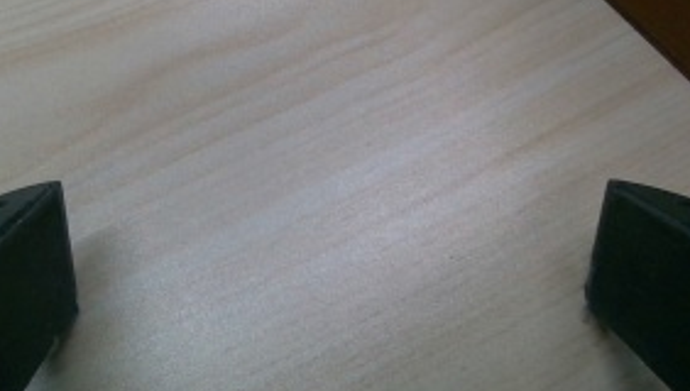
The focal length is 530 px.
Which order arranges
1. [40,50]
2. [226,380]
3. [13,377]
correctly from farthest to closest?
1. [40,50]
2. [226,380]
3. [13,377]

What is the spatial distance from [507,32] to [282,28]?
0.06 metres

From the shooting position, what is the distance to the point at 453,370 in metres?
0.10

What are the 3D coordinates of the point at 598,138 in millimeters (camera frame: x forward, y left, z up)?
(124, -55, 13)

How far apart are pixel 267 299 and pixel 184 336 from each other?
0.67 inches

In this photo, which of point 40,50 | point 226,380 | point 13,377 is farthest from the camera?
point 40,50

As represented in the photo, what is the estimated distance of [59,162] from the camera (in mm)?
107

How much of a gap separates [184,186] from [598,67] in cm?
9.9

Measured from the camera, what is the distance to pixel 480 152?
119 millimetres

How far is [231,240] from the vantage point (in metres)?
0.11

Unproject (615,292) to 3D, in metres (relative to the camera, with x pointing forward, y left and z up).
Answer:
(0.089, -0.041, -0.015)

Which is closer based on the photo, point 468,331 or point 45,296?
point 45,296

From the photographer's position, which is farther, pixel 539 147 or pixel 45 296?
pixel 539 147

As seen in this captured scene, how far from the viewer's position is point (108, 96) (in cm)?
11.4

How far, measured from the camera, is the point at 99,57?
118 mm

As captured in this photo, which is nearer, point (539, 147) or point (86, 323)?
point (86, 323)

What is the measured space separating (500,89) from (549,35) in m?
0.02

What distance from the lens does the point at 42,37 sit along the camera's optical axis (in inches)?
4.64

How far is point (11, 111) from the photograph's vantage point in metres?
0.11

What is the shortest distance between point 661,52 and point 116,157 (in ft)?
0.42

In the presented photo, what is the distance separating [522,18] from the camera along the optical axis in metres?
0.14

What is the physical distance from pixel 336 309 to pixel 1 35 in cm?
10.2

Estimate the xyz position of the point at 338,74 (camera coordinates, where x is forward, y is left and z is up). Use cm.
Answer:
(12.3, 0.2, 2.8)
